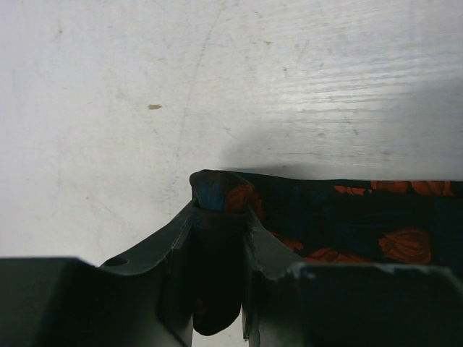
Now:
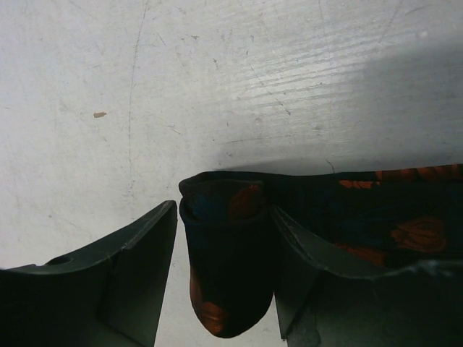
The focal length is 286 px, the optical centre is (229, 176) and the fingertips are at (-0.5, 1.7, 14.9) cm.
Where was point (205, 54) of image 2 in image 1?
[276, 61]
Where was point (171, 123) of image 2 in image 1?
[227, 125]
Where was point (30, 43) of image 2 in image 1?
[99, 30]
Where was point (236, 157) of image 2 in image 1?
[289, 170]
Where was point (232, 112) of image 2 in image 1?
[294, 123]
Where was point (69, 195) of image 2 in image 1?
[109, 180]
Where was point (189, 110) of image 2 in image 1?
[248, 115]
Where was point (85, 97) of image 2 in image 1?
[143, 87]
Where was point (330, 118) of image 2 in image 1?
[402, 145]
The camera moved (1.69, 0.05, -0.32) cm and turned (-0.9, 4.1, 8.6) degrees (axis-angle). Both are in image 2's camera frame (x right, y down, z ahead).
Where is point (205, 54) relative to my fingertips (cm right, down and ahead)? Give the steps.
Same point in image 1: (276, 61)
Lens distortion: small
Corrected for the turn = (276, 61) rotated by (0.9, -4.1, -8.6) degrees = (238, 52)
Disparity in x = 238 − 205 = 33 px
Pixels from centre = 238 − 229 = 9 px
Depth = (focal length × move right − pixels from centre × move ahead) / disparity = (286 × 1.69 − 9 × (-0.32)) / 33 = (483.34 − (-2.88)) / 33 = 486.22 / 33 = 14.7 cm
Right of the camera = (x − centre x) × depth / focal length = (205 − 229) × 14.7 / 286 = -1.2 cm
Down from the camera = (y − centre y) × depth / focal length = (54 − 176) × 14.7 / 286 = -6.3 cm
Offset = (right, down, depth) − fingertips = (-1.2, -6.3, 14.7) − (-0.5, 1.7, 14.9) = (-0.7, -8.0, -0.2) cm
Would the fingertips close on that exact spot? no
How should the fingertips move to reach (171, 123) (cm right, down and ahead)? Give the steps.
Same point in image 1: (227, 125)
Lens distortion: small
Corrected for the turn = (227, 125) rotated by (0.9, -4.1, -8.6) degrees = (199, 123)
Disparity in x = 199 − 171 = 28 px
Pixels from centre = 199 − 229 = -30 px
Depth = (focal length × move right − pixels from centre × move ahead) / disparity = (286 × 1.69 − (-30) × (-0.32)) / 28 = (483.34 − 9.6) / 28 = 473.74 / 28 = 16.9 cm
Right of the camera = (x − centre x) × depth / focal length = (171 − 229) × 16.9 / 286 = -3.4 cm
Down from the camera = (y − centre y) × depth / focal length = (123 − 176) × 16.9 / 286 = -3.1 cm
Offset = (right, down, depth) − fingertips = (-3.4, -3.1, 16.9) − (-0.5, 1.7, 14.9) = (-2.9, -4.8, 2.0) cm
Would the fingertips close on that exact spot? no
